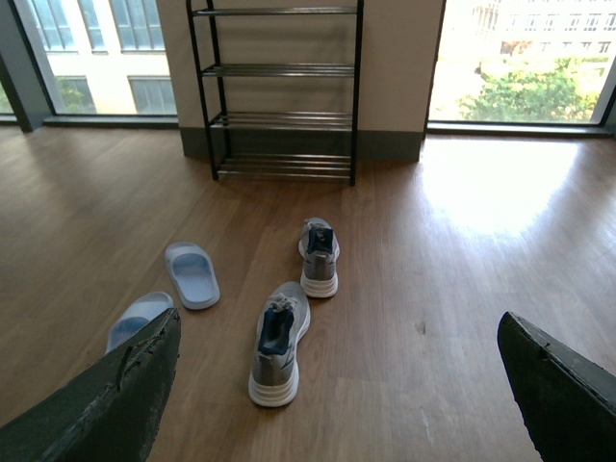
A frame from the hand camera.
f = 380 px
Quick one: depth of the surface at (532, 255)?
39.6 inches

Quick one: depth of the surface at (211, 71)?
50.4 inches

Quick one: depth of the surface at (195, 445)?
23.6 inches

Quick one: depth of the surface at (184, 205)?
49.4 inches

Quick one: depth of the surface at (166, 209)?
48.4 inches

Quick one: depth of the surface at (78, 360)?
28.9 inches

